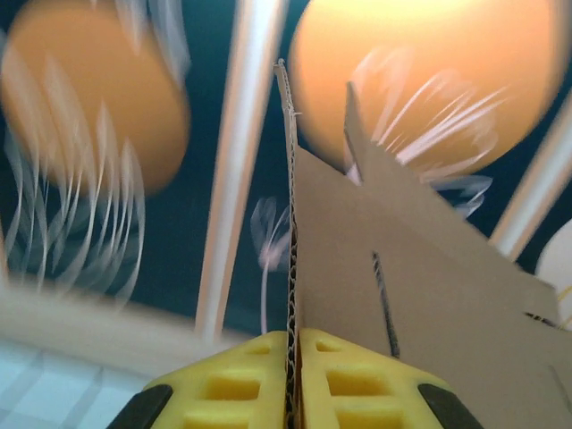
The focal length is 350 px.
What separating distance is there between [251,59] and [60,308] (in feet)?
1.64

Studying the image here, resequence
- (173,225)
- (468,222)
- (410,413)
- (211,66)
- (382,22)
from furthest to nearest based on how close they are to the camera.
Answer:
(173,225) → (468,222) → (211,66) → (382,22) → (410,413)

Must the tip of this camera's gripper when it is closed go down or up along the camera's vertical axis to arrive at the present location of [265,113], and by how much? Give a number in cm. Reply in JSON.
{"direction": "up", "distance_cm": 15.3}

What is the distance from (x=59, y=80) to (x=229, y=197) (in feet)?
0.79

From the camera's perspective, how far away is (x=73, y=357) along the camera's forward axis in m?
0.59

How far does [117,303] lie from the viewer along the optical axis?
0.55m

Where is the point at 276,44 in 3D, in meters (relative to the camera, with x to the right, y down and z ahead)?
(-0.010, -0.182, 0.367)

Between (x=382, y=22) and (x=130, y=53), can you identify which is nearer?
(x=382, y=22)

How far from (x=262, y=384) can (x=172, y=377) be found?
0.057 feet

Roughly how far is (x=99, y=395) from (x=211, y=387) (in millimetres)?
601

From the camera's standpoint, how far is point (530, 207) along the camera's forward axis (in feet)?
1.35

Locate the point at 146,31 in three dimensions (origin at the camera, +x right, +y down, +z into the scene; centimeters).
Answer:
(-15.0, -20.1, 37.7)

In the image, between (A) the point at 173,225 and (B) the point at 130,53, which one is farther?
(A) the point at 173,225

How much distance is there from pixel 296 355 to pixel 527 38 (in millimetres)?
406

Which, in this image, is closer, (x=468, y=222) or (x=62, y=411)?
(x=468, y=222)

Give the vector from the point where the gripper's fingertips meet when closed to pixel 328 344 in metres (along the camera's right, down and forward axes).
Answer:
(0.008, -0.006, -0.013)

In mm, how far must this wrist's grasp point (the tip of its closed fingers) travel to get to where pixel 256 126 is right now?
346

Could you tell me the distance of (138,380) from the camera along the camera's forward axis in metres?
0.58

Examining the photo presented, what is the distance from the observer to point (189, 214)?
1.537 ft

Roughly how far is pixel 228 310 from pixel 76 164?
29.0 cm

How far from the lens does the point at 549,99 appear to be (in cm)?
36.0

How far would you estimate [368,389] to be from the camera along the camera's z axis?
0.07m

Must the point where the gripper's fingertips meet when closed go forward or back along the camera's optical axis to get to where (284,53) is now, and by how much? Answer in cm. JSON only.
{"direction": "forward", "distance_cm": 27.7}

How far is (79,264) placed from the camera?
1.732 feet

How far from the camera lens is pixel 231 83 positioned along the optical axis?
0.39 meters

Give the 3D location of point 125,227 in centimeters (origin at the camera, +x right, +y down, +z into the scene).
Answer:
(-22.3, 1.3, 48.9)

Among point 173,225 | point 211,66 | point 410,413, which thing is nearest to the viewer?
point 410,413
